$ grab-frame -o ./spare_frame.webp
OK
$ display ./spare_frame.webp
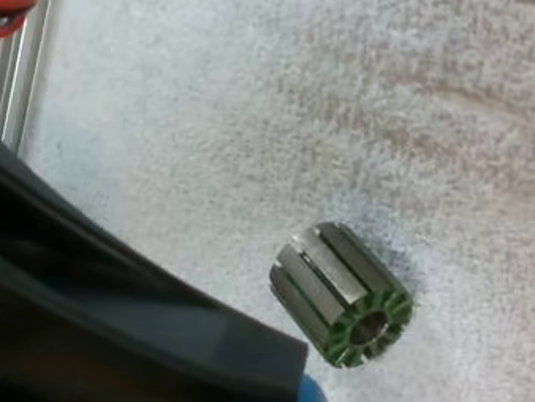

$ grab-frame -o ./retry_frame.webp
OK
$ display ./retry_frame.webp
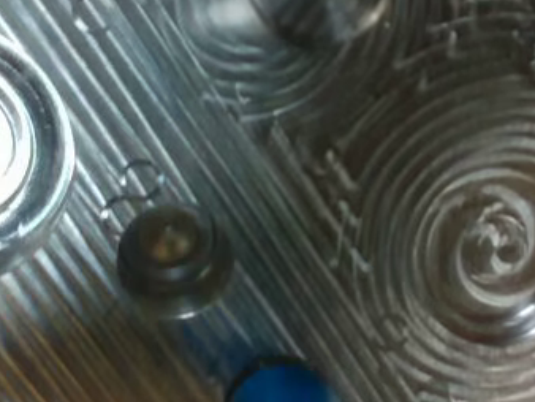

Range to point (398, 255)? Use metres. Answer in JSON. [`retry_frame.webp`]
{"estimate_m": 0.158}
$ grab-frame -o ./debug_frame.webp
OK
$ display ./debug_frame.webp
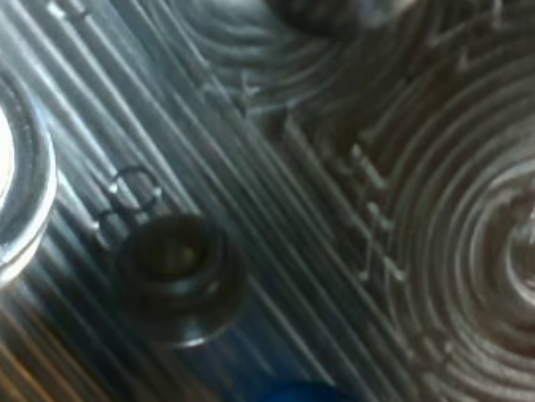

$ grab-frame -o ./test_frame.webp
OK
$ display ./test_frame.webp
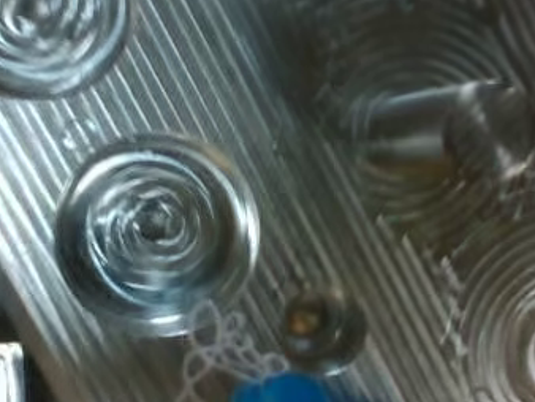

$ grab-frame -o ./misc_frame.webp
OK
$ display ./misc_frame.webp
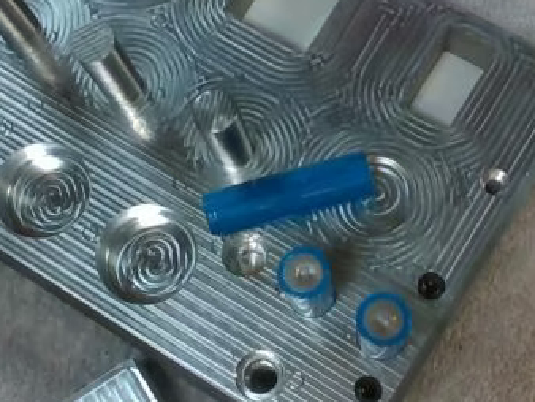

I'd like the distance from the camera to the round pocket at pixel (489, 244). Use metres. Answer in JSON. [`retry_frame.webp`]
{"estimate_m": 0.161}
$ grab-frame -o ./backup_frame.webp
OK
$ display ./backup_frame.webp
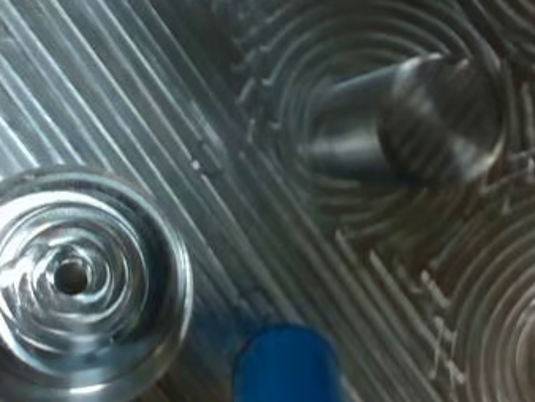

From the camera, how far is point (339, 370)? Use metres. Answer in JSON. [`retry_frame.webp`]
{"estimate_m": 0.159}
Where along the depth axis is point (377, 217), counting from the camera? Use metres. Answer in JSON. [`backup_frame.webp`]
{"estimate_m": 0.163}
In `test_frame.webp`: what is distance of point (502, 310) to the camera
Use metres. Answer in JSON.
{"estimate_m": 0.205}
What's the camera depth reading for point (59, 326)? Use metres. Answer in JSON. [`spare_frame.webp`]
{"estimate_m": 0.125}
